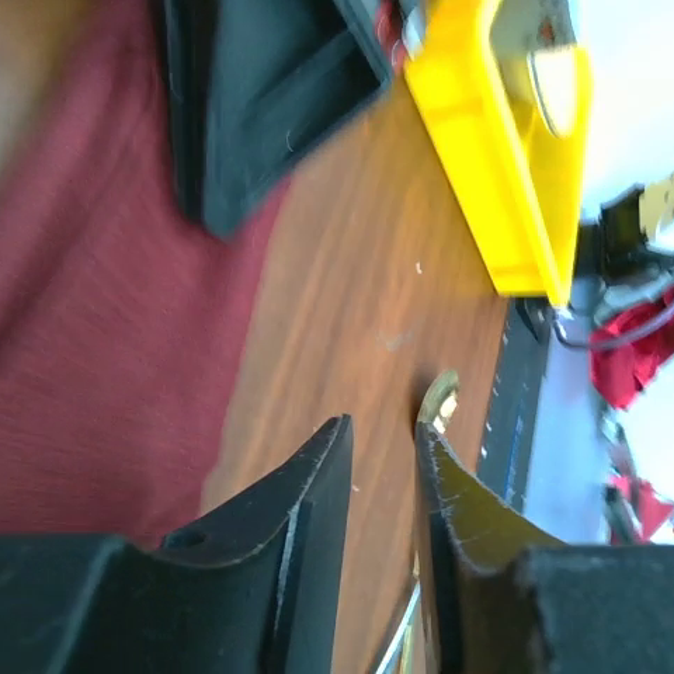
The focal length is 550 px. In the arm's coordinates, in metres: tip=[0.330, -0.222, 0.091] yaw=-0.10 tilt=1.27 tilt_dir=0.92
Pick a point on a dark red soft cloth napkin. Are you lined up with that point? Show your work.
Dark red soft cloth napkin: pixel (101, 309)
Where the gripper would land if it went straight down: (175, 424)
Gap right in the picture ≈ -0.032 m
Gap up in the picture ≈ 0.036 m
Picture right, in the arm's axes = (cos(yaw), sin(yaw)) = (cos(-0.10), sin(-0.10)) = (0.995, -0.100)
Picture up, in the arm's axes = (-sin(yaw), cos(yaw)) = (0.100, 0.995)
Move = gap right × picture right + gap up × picture up = -0.032 × (0.995, -0.100) + 0.036 × (0.100, 0.995) = (-0.028, 0.039) m
Target = tip + move = (0.330, -0.222) + (-0.028, 0.039) = (0.302, -0.183) m
Length of the move = √((-0.028)² + 0.039²) = 0.048 m
Lined up (within 0.02 m)? 0.048 ≥ 0.02, so no
